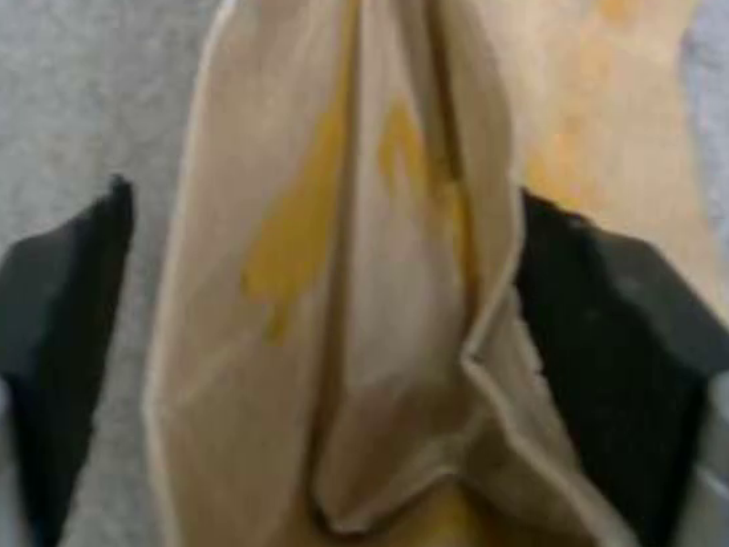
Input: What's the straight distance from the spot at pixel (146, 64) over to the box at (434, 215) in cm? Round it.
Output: 7 centimeters.
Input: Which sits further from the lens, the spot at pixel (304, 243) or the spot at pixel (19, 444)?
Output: The spot at pixel (304, 243).
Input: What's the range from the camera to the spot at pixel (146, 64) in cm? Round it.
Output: 14 centimeters.
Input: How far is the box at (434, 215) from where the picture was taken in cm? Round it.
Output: 13 centimeters.
